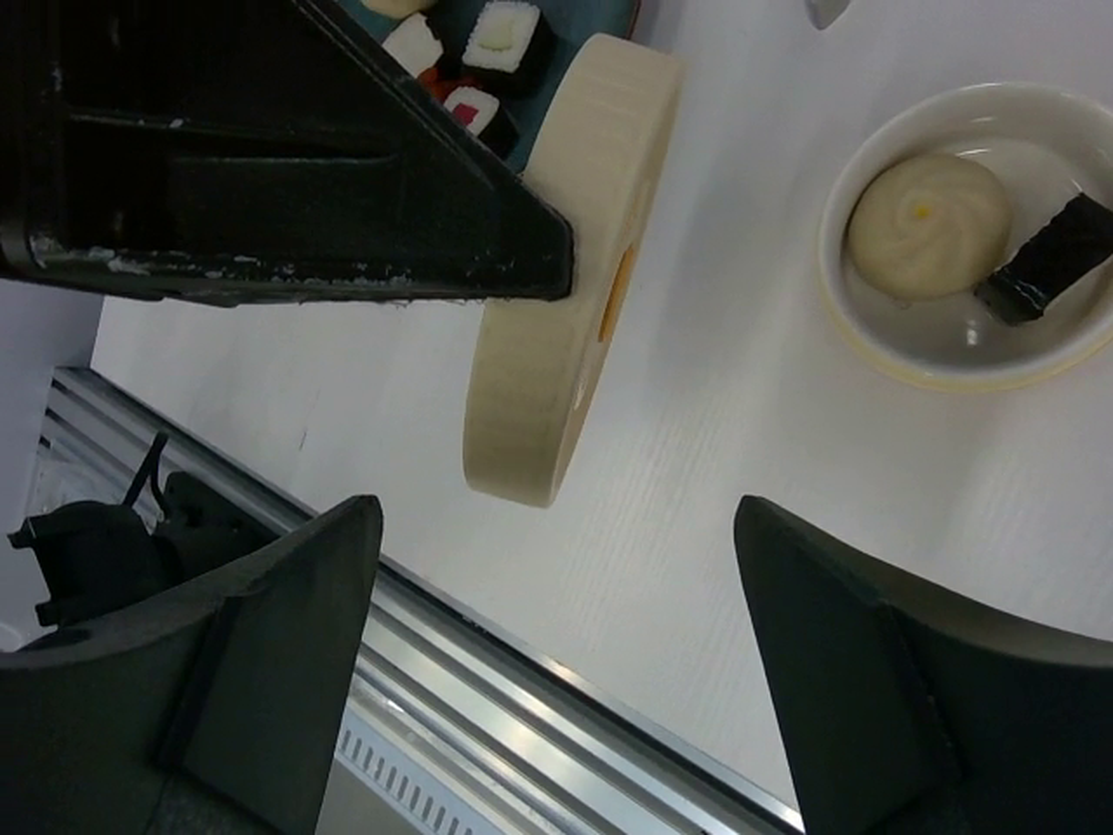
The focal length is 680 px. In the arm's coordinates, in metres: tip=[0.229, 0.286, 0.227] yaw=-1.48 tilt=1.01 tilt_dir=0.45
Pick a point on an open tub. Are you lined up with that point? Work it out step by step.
Open tub: at (905, 357)
Where the gripper would land if it went straight down: (771, 480)
Error right in the picture ≈ 0.064 m
Error up in the picture ≈ 0.049 m
Picture right, in the arm's axes = (cos(yaw), sin(yaw)) = (cos(-1.48), sin(-1.48)) = (0.091, -0.996)
Picture up, in the arm's axes = (-sin(yaw), cos(yaw)) = (0.996, 0.091)
Move = error right * picture right + error up * picture up = 0.064 * (0.091, -0.996) + 0.049 * (0.996, 0.091) = (0.055, -0.059) m
Target = tip + move = (0.229, 0.286) + (0.055, -0.059) = (0.284, 0.227) m
Length of the move = sqrt(0.055^2 + (-0.059)^2) = 0.081 m
Lined up (within 0.02 m)? 0.081 >= 0.02, so no
